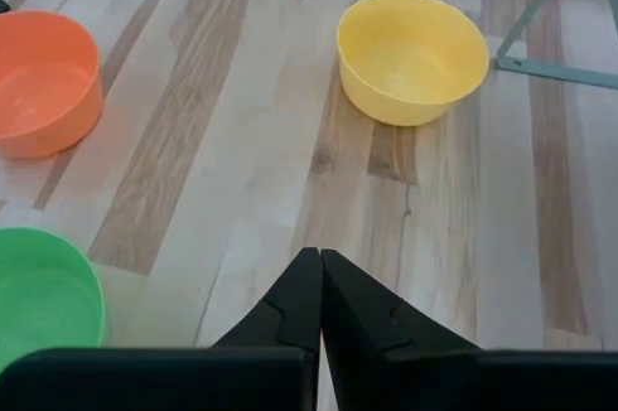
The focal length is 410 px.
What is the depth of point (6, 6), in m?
0.373
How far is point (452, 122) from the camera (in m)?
0.344
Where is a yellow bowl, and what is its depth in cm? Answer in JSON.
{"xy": [411, 44], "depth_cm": 36.6}
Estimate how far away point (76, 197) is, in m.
0.298
